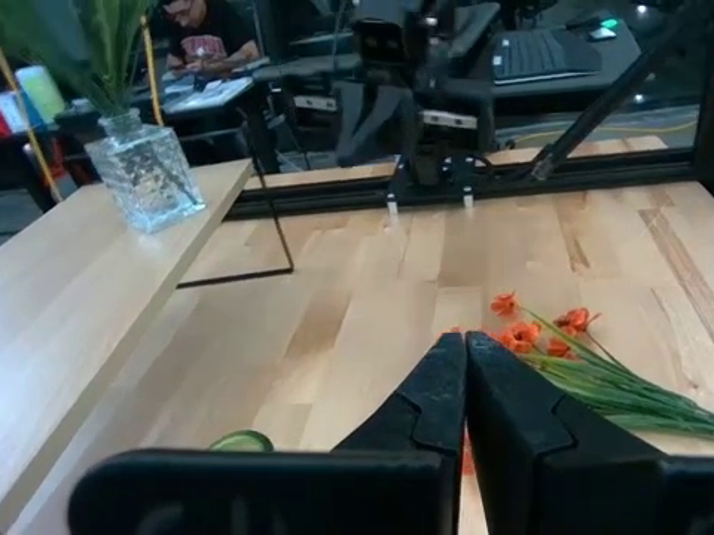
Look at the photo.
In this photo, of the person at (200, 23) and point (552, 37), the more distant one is the person at (200, 23).
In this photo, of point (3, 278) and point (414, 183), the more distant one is point (414, 183).
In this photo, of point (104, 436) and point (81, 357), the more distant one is point (104, 436).
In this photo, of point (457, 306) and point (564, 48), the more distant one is point (564, 48).
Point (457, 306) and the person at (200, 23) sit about 280.0 cm from each other.
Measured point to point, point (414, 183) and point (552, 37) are 65.7 cm apart.
